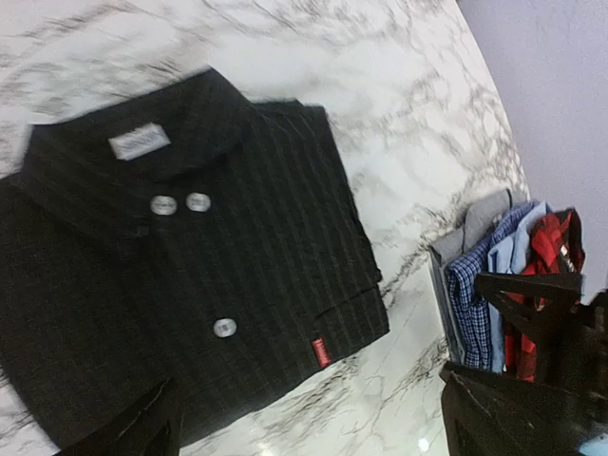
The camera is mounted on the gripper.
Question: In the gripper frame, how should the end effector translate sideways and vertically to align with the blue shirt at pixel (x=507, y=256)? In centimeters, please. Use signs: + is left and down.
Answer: -20.6, 5.6

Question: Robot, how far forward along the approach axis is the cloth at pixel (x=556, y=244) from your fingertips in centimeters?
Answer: 18.4

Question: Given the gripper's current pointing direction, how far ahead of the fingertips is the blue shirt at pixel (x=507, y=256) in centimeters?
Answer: 19.4

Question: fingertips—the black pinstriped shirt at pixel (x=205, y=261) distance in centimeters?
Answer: 12.1

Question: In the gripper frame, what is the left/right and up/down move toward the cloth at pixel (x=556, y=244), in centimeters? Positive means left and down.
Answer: -26.3, 3.8

